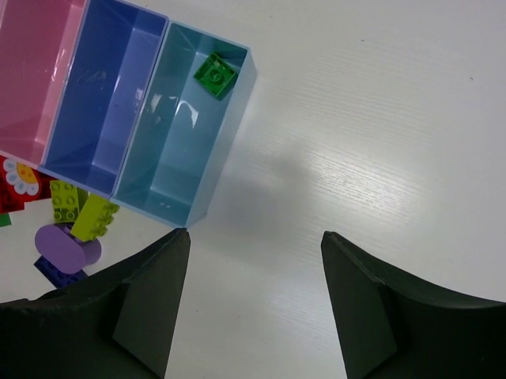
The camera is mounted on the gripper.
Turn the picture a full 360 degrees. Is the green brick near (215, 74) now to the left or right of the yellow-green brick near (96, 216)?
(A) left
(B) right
B
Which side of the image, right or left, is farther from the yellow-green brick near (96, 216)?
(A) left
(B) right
B
